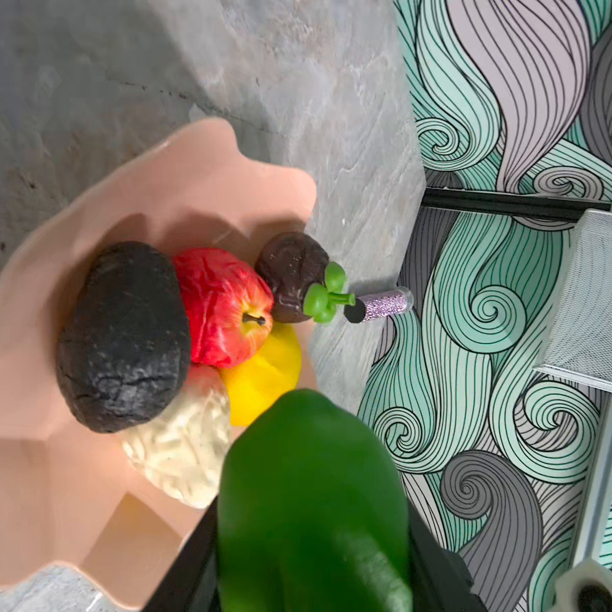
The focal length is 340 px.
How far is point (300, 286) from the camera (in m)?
0.22
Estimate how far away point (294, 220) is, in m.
0.25
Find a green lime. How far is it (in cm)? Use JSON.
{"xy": [312, 504], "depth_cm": 7.0}
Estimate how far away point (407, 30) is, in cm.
48.2
